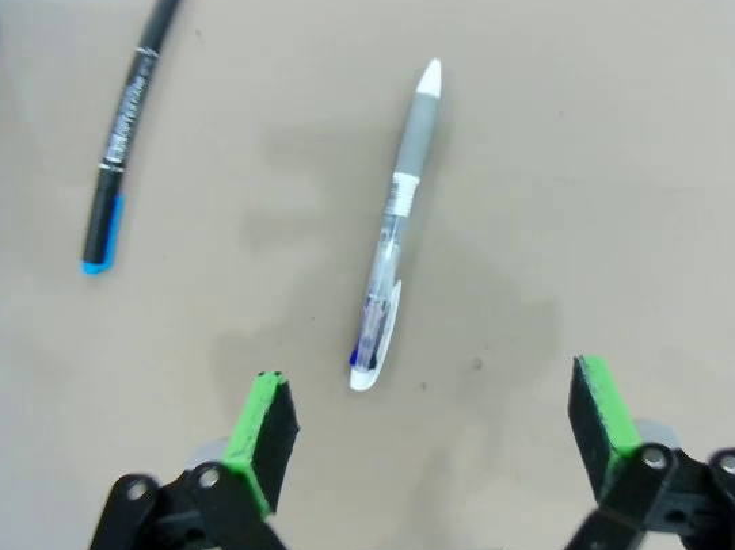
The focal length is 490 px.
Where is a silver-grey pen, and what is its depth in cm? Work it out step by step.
Location: (385, 291)
Opposite edges: (361, 389), (437, 58)
Size in pixels = sqrt((437 - 361)^2 + (389 - 58)^2) = 340 px
Actual size ≈ 14.8 cm
Distance from the camera = focal length * actual size / size in pixels = 490 * 14.8 / 340 = 21.3 cm
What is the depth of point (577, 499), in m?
0.242
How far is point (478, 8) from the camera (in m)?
0.203
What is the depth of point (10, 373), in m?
0.181
